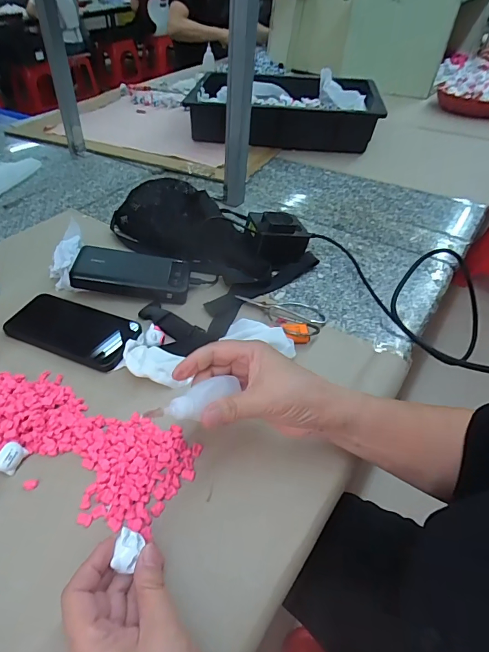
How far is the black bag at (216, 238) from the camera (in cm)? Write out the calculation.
Edge pixels: (124, 200), (309, 271)
Real span ≈ 30.2 cm
Apparent span = √((309 - 124)² + (271 - 200)²) = 198 px
Focal length ≈ 380 px
Distance from the camera = focal length · real span / apparent span = 380 · 30.2 / 198 = 58.0 cm
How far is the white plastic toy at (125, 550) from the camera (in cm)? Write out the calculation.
Edge pixels: (135, 531), (117, 573)
Real span ≈ 3.1 cm
Apparent span = √((135 - 117)² + (573 - 531)²) = 46 px
Distance from the camera = focal length · real span / apparent span = 380 · 3.1 / 46 = 25.6 cm
